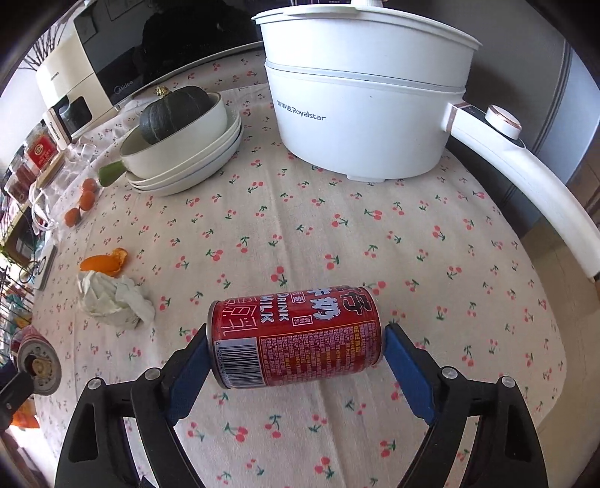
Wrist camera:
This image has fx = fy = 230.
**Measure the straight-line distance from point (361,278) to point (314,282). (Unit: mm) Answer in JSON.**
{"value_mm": 37}

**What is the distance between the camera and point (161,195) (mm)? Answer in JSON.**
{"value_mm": 239}

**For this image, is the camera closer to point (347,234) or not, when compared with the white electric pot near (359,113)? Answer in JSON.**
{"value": false}

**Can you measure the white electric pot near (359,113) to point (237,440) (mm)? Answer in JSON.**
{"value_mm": 265}

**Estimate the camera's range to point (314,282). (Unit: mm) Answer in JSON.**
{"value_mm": 179}

